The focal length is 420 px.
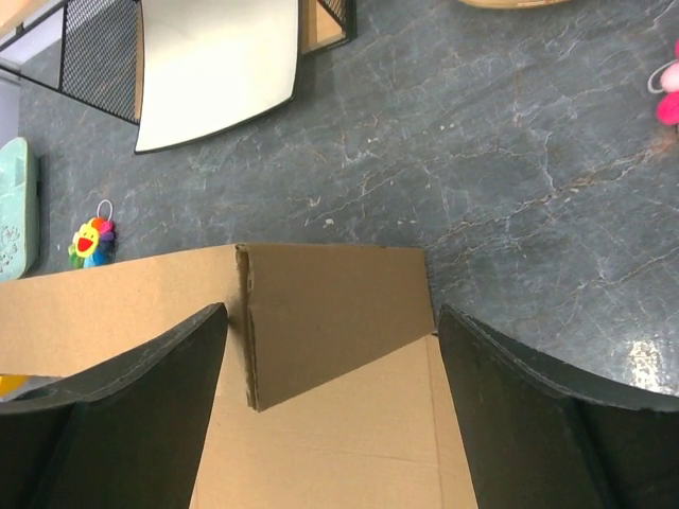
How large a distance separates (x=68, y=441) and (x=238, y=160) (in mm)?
379

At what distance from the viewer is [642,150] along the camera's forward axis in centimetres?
24.5

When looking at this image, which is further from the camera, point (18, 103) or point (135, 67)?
point (18, 103)

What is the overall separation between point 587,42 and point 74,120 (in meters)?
0.632

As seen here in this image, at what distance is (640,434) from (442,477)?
10.49 inches

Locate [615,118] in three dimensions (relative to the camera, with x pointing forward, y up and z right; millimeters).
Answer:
(253, 85, 172)

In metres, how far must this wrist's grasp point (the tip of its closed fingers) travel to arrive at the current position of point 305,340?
0.025

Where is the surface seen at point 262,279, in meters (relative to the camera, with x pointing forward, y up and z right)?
(0.152, -0.009, -0.027)

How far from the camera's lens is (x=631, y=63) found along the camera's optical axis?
25.2 centimetres

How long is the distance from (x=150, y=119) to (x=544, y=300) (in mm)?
415

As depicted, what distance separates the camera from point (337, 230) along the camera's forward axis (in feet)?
1.145

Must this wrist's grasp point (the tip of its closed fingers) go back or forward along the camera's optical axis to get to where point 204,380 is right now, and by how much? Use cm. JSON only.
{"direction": "back", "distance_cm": 2.4}

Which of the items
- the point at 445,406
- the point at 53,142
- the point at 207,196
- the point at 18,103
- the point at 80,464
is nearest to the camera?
the point at 80,464

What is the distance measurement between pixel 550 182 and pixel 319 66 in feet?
0.734

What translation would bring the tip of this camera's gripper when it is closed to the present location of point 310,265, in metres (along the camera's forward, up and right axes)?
(0.028, 0.016, -0.010)

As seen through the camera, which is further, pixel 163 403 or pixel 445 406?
pixel 445 406

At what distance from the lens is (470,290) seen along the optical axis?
0.951 ft

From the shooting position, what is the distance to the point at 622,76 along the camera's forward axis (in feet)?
0.832

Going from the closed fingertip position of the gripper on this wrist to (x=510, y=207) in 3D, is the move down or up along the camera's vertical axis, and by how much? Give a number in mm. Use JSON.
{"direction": "up", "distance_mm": 53}

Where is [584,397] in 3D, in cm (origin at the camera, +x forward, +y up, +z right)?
(6.7, -2.3, 4.0)

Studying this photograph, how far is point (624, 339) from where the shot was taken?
0.242 meters

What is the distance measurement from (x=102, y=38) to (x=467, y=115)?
54.0 centimetres

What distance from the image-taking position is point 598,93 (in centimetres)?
25.9

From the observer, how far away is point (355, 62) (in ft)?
1.162

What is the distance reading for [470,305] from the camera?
0.947 ft

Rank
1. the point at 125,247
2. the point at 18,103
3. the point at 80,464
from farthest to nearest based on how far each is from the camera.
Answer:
the point at 18,103, the point at 125,247, the point at 80,464
